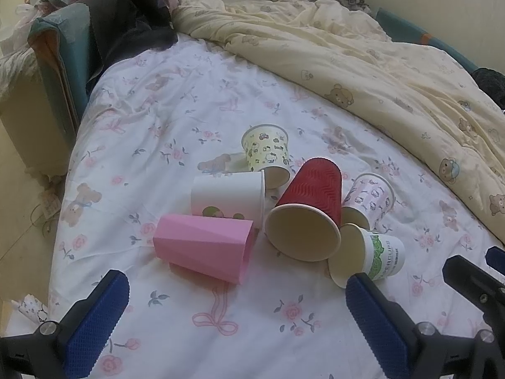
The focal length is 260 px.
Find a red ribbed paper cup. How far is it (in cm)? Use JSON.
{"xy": [302, 223], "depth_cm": 26.3}
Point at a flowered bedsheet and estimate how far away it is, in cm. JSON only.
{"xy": [266, 367], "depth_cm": 21.3}
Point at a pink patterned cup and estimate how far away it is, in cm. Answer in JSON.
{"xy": [370, 198], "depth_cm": 29.5}
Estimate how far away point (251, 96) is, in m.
0.514
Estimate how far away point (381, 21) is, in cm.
105.3
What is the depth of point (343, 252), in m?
0.275
